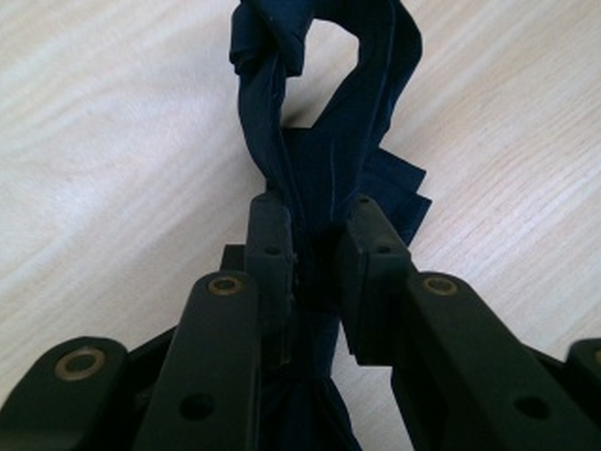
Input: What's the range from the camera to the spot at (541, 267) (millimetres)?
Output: ~134 mm
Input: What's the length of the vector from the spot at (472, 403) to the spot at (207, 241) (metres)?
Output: ~0.088 m
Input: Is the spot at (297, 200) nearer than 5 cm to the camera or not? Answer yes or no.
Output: no
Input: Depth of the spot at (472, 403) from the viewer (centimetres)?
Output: ~5.3 cm
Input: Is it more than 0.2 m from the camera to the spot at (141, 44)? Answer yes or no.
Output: no
